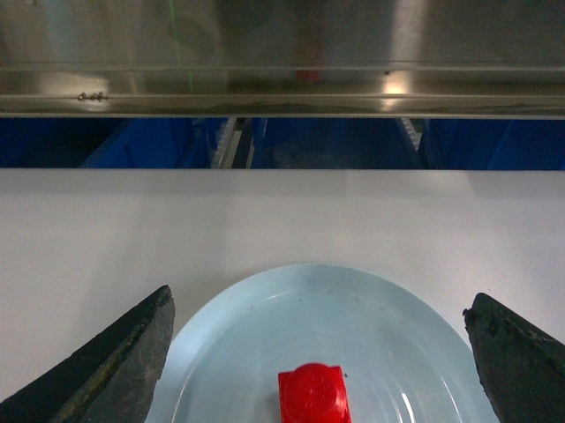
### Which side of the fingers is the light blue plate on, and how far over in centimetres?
0.8cm to the left

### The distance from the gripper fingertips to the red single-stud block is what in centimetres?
6.5cm

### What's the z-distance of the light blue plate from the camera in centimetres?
22.3cm

